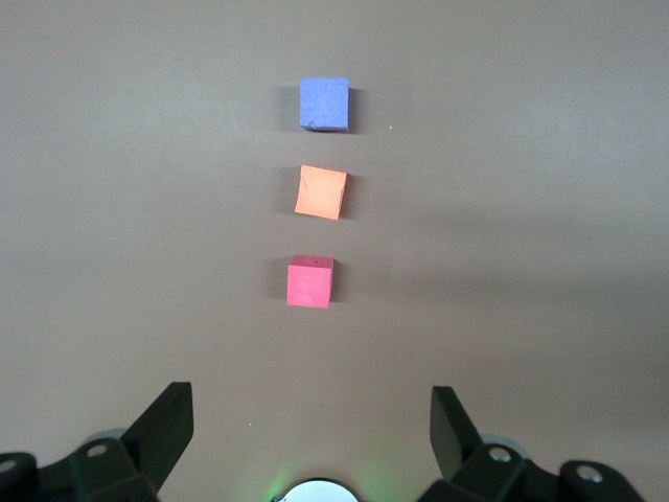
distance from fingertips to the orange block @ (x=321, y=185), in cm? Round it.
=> approx 41 centimeters
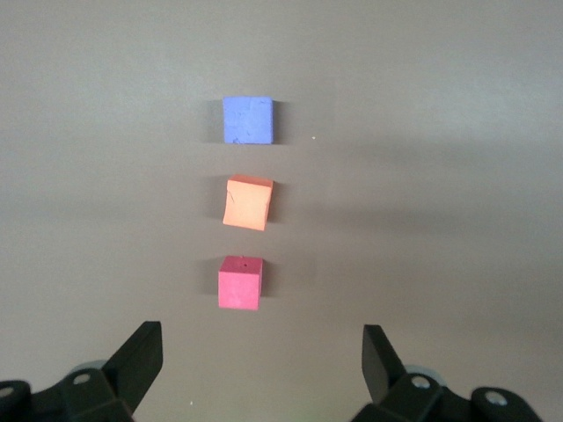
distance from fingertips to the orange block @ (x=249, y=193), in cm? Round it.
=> approx 32 centimeters
